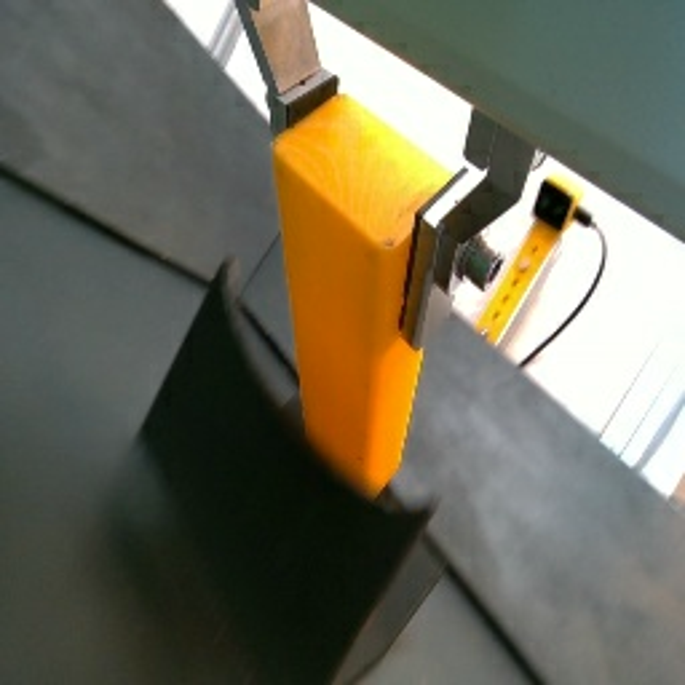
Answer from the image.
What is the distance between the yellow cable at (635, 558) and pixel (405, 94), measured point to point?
Not in view.
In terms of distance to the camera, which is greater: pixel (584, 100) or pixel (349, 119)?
Pixel (349, 119).
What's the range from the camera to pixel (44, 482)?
Roughly 140 mm.
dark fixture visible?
Yes.
